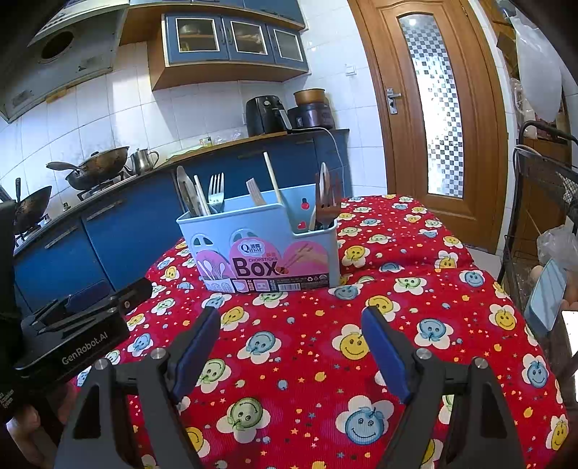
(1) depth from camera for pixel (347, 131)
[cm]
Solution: 140.5cm
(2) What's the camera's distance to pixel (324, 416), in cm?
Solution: 12.1cm
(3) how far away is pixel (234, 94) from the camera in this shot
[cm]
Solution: 124.3cm
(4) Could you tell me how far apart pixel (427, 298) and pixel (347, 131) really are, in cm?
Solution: 154.2cm
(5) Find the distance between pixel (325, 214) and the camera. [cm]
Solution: 20.3cm
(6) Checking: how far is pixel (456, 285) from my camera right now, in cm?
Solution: 19.6cm
